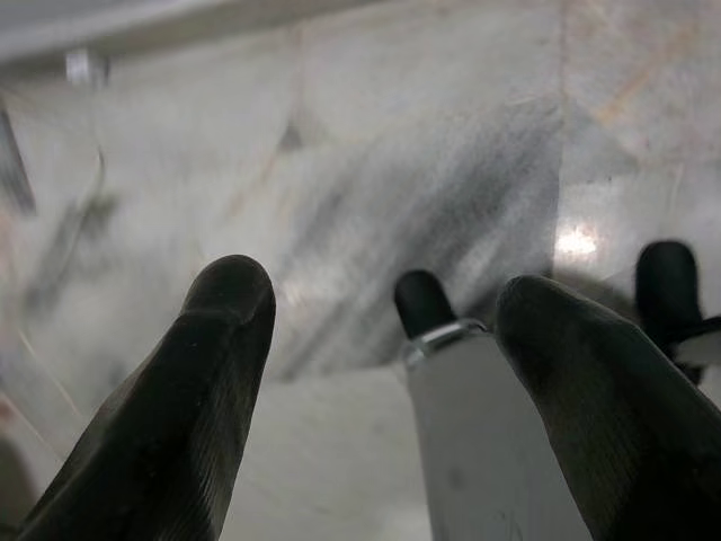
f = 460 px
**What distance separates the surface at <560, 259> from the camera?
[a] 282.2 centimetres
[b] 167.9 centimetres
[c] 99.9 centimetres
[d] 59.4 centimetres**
d

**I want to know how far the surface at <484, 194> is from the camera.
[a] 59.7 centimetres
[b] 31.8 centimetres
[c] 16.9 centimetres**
a

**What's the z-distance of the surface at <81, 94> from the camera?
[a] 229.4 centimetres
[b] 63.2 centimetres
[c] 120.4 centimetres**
b

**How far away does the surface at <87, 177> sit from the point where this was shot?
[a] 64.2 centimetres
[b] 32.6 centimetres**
a

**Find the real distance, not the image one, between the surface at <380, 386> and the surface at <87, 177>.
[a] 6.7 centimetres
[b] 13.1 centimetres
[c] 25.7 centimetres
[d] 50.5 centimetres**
d

